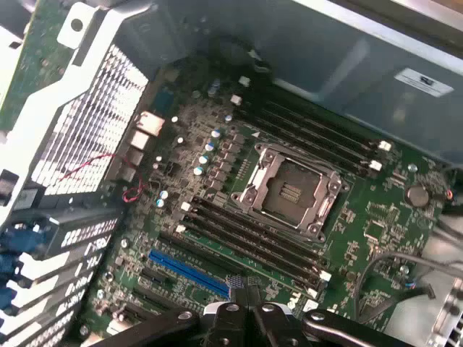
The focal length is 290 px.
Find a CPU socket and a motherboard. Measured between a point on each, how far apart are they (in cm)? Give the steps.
CPU socket: pixel (291, 191), depth ≈ 28.7 cm
Motherboard: pixel (269, 189), depth ≈ 28.9 cm
Difference in the image plane ≈ 2.2 cm
Depth difference = 28.9 − 28.7 = 0.2 cm
Straight-line distance = √(difference in the image plane² + depth difference²) = √(2.2² + 0.2²) = 2.2 cm
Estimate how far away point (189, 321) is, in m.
0.093
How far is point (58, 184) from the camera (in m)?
0.201
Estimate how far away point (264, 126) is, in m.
0.292
